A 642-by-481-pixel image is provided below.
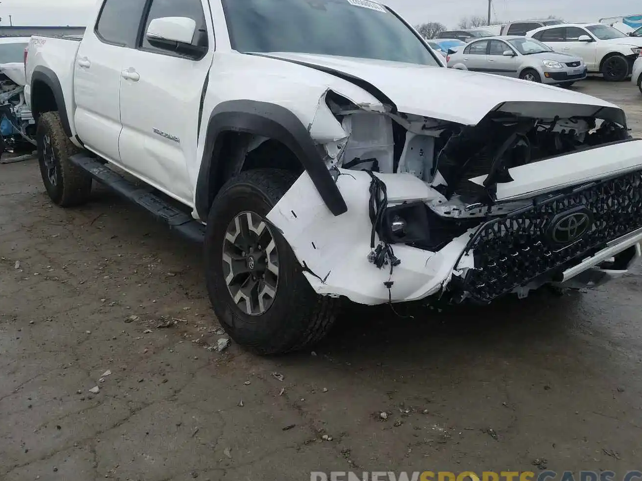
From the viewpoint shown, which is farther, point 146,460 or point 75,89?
point 75,89

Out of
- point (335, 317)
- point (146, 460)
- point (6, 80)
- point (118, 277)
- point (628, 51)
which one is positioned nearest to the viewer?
point (146, 460)

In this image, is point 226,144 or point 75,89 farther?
point 75,89

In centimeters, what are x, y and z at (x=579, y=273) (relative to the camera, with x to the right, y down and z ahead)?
(135, 17, 319)

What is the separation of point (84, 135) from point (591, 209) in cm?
388

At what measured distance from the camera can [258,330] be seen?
3006 millimetres

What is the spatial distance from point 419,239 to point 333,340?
1.00 m

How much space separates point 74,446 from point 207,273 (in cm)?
112

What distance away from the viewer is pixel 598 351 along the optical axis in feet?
10.6

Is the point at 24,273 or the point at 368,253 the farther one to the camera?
the point at 24,273

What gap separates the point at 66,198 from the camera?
5812 millimetres

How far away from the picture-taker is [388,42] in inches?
163

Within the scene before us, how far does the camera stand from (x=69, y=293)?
404cm

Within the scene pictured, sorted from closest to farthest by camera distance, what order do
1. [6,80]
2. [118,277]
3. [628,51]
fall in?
[118,277]
[6,80]
[628,51]

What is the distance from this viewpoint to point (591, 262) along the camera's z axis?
300 centimetres

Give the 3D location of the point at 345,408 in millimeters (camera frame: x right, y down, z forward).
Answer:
(108, 749, 2757)

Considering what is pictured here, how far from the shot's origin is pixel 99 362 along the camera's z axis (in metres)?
3.18

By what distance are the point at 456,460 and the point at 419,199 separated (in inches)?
41.5

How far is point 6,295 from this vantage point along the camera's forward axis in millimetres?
4006

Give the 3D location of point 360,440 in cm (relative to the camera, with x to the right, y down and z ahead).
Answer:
(16, 82, 254)

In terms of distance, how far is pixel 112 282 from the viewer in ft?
13.9

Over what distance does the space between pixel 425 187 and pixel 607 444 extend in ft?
4.20

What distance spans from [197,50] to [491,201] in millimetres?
1890
